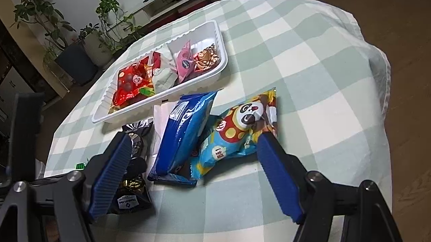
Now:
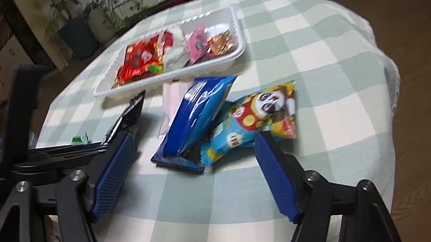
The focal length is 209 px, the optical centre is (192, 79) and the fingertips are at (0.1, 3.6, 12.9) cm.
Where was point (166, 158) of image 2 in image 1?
[159, 176]
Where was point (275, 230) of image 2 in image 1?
[265, 235]
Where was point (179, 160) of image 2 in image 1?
[170, 176]
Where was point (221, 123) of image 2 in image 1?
[207, 138]
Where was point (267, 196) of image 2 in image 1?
[256, 201]
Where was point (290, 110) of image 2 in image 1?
[271, 118]
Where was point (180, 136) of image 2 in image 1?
[168, 154]
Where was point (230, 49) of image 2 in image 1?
[215, 63]
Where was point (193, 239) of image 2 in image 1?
out of view
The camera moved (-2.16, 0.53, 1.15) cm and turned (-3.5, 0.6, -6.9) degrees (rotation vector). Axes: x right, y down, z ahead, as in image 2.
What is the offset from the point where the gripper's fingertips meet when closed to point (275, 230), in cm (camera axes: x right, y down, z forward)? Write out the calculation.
In image 1: (265, 235)
Lens distortion: too large to triangulate
Estimated depth ≈ 11.9 cm
Right of the camera ≈ 6.4 cm
Down from the camera ≈ 11.5 cm
From the fingertips = (right, down, depth) - fingertips = (6.4, 11.5, 11.9) - (0.1, 3.6, 12.9) = (6.3, 7.9, -1.0) cm
Between the fingers? no
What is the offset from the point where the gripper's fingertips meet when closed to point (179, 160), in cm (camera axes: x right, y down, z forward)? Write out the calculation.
In image 1: (170, 176)
Lens distortion: too large to triangulate
Estimated depth ≈ 18.0 cm
Right of the camera ≈ -1.2 cm
Down from the camera ≈ 7.3 cm
From the fingertips = (right, down, depth) - fingertips = (-1.2, 7.3, 18.0) - (0.1, 3.6, 12.9) = (-1.3, 3.7, 5.1) cm
Between the fingers? no
